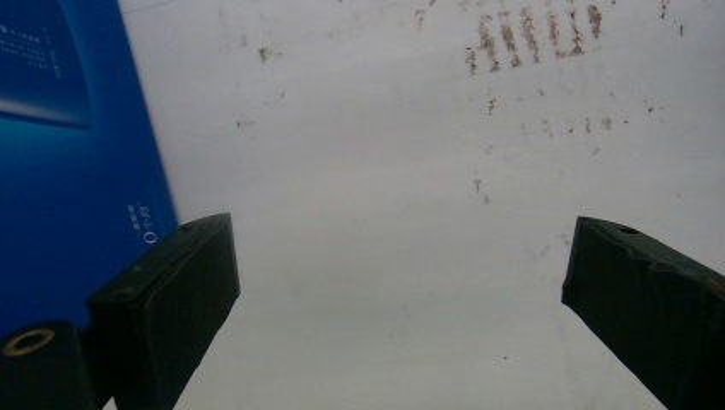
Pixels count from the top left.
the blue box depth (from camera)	167 mm.
